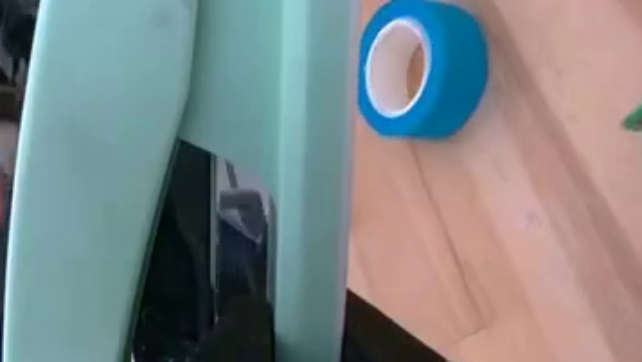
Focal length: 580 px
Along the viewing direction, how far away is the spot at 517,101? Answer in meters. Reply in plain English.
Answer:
The spot at 517,101 appears at a camera distance of 0.245m.
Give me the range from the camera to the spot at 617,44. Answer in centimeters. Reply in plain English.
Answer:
From where the picture was taken, the spot at 617,44 is about 21.3cm away.
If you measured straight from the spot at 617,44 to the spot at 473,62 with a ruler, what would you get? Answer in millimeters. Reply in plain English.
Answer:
The spot at 617,44 and the spot at 473,62 sit about 55mm from each other.
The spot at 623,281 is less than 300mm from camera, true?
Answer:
yes
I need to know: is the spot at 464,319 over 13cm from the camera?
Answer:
yes
